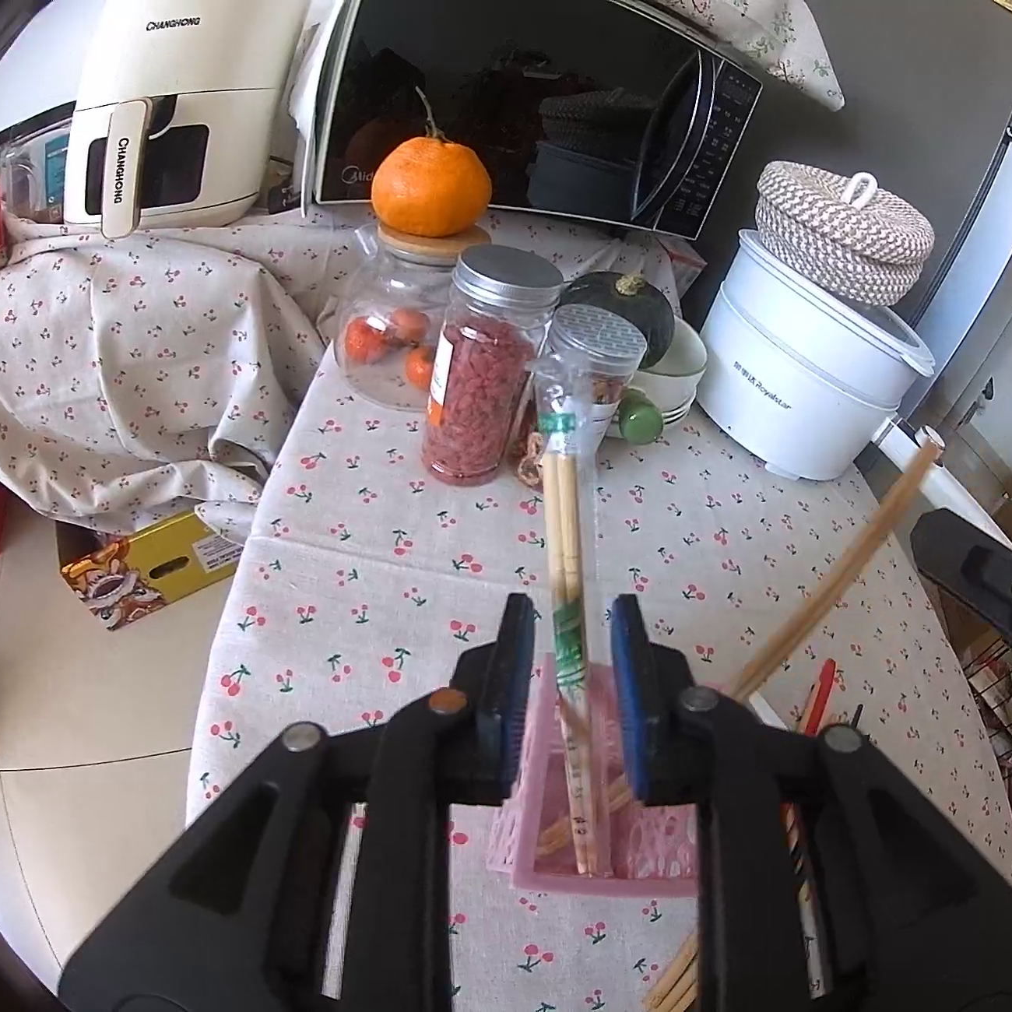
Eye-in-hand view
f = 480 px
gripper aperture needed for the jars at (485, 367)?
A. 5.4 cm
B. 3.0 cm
A. 5.4 cm
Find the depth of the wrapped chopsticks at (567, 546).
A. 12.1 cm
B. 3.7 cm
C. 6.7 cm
A. 12.1 cm
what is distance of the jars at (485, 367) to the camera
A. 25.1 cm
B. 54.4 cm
A. 25.1 cm
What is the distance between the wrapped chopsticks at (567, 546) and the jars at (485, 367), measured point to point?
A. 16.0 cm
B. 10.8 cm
A. 16.0 cm
